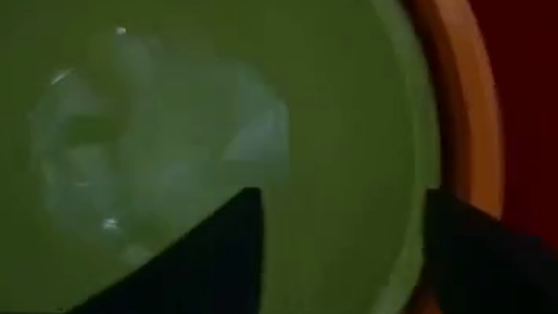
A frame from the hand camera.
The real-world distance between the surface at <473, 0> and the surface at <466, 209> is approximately 6.1 cm.
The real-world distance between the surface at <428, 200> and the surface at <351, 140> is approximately 6.7 cm.
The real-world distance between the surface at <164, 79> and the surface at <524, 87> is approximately 12.5 cm.
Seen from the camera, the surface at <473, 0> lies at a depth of 12.6 cm.
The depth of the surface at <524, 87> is 12.4 cm.
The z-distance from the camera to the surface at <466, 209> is 9.3 cm.
